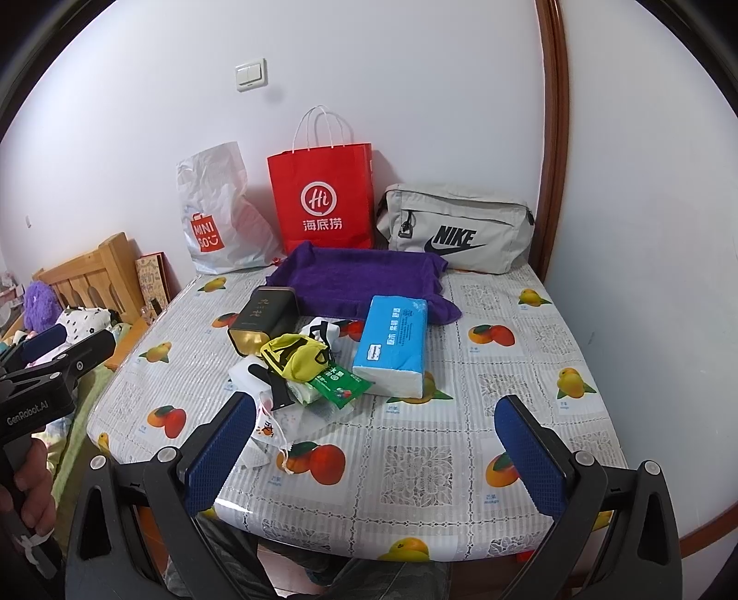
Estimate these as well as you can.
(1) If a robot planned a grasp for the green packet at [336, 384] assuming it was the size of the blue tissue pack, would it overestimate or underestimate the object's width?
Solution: overestimate
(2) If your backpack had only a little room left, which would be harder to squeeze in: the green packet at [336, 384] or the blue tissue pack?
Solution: the blue tissue pack
